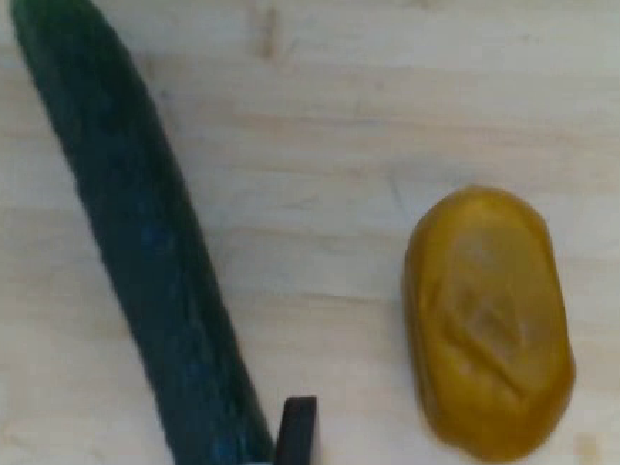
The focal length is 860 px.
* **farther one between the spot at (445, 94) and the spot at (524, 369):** spot at (445, 94)
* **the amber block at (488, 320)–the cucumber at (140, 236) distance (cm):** 13.5
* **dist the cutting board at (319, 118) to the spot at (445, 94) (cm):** 5.3
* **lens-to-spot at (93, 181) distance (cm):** 33.5
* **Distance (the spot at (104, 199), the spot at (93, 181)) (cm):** 0.9
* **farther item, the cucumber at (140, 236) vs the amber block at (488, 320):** cucumber
